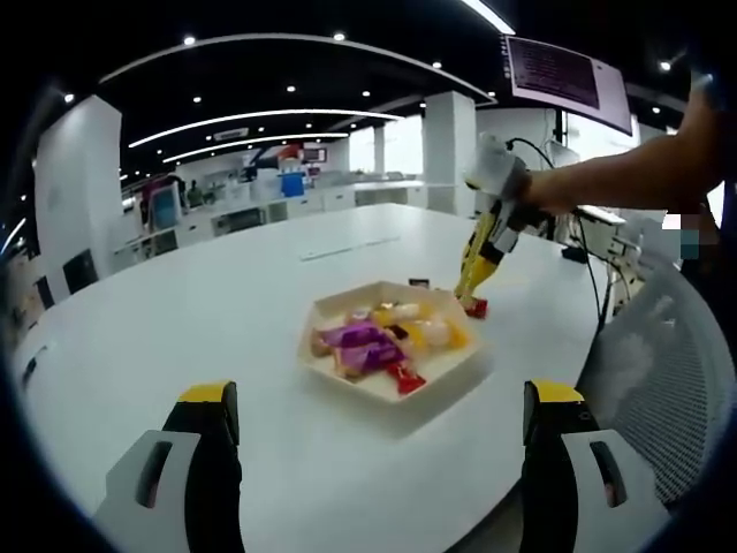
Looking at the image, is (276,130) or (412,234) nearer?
(412,234)

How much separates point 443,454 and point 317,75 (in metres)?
4.709

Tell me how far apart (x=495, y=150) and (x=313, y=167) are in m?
5.374

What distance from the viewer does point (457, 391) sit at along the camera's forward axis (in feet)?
0.727

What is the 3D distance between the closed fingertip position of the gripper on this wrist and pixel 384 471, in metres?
0.103

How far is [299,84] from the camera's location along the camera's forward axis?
3.192m

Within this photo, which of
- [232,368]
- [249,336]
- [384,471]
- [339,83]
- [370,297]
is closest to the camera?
[384,471]

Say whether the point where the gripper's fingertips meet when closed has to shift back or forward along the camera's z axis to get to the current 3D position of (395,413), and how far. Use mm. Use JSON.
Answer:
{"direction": "forward", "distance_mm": 79}

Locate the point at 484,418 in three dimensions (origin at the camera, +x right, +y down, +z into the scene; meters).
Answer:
(0.099, 0.130, 0.186)

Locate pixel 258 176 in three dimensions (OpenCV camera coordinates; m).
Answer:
(-1.235, -1.063, 2.140)

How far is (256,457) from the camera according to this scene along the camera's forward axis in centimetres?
14.9

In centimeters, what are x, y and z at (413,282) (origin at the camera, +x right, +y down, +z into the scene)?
(6.2, 0.5, 42.2)

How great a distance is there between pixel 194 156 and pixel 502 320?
7.594 m

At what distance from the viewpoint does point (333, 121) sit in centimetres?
548.6

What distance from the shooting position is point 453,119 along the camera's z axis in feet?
11.226

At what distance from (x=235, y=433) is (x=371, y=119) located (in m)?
6.773

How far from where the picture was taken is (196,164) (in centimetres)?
477.1

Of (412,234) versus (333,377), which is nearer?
(333,377)

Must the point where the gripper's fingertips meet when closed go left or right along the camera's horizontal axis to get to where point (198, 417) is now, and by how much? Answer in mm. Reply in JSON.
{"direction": "left", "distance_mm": 61}

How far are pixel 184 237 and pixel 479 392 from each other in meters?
2.457

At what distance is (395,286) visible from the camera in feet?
1.212

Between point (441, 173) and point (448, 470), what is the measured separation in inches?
177.65

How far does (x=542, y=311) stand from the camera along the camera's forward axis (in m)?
0.337

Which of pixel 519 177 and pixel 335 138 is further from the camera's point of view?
pixel 335 138

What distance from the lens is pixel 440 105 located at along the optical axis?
3.509 m

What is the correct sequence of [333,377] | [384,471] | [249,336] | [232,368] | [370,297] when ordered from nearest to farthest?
1. [384,471]
2. [333,377]
3. [232,368]
4. [249,336]
5. [370,297]

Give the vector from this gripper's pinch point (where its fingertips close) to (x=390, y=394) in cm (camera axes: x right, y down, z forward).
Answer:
(1.5, 6.0, 9.3)
